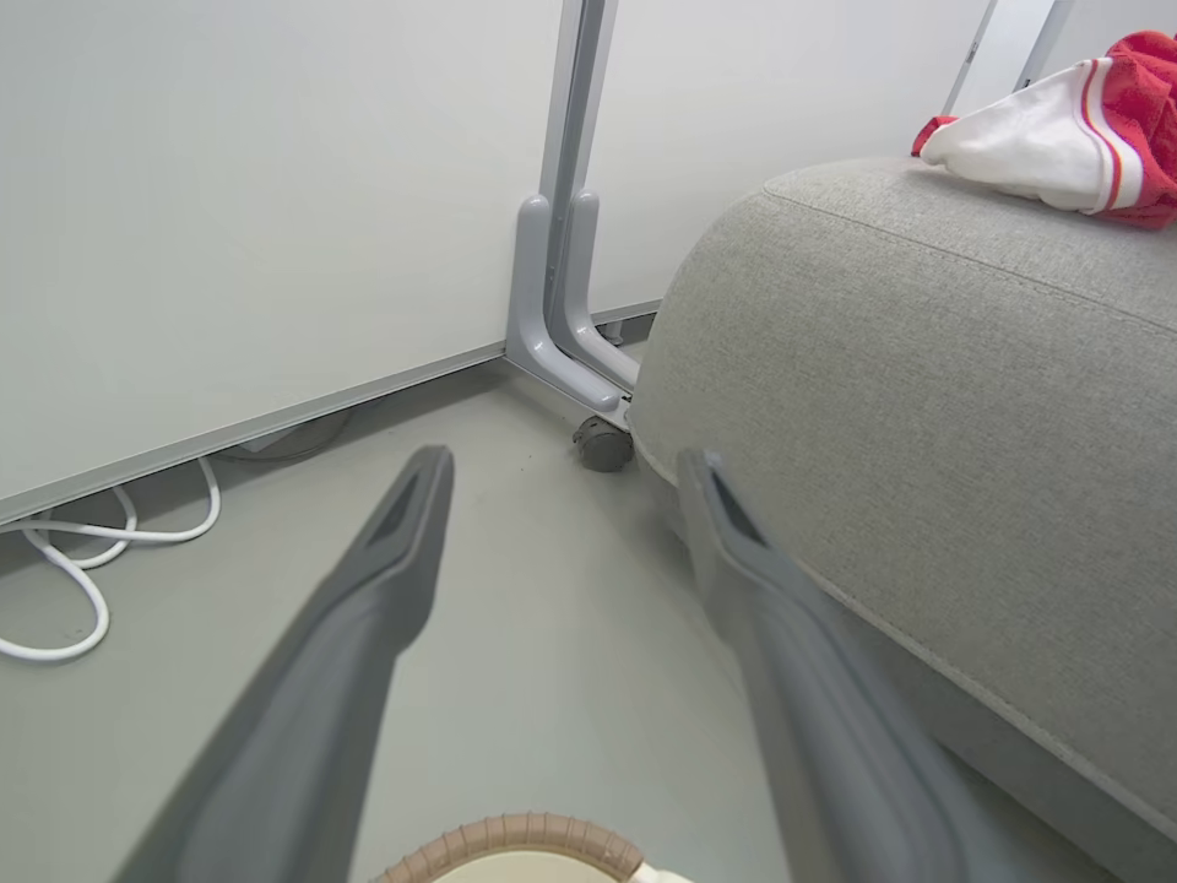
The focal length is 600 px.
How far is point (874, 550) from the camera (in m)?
0.36
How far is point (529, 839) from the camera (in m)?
0.23
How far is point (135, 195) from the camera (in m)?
0.37
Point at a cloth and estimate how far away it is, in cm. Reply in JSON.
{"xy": [1121, 142], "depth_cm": 30.5}
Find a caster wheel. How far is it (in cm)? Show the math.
Location: (603, 445)
Edge pixels: (575, 432), (627, 462)
Size in the image = √((627 − 575)² + (462 − 432)²) = 60 px
Real size ≈ 6.5 cm
Depth = focal length × real size / size in the image = 600 × 6.5 / 60 = 65.0 cm
